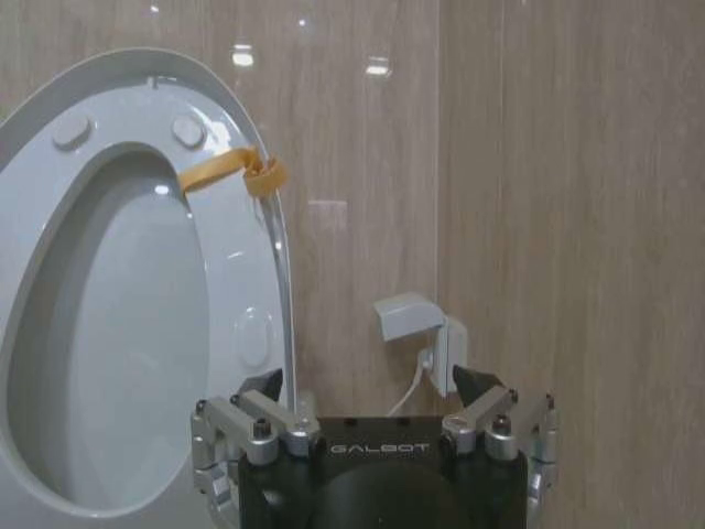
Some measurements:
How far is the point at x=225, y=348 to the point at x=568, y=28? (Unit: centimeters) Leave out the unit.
47.5

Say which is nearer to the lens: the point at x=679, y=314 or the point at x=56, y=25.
point at x=679, y=314

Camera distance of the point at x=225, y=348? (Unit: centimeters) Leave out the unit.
36.5

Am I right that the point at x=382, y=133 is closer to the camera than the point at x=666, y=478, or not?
Nope.

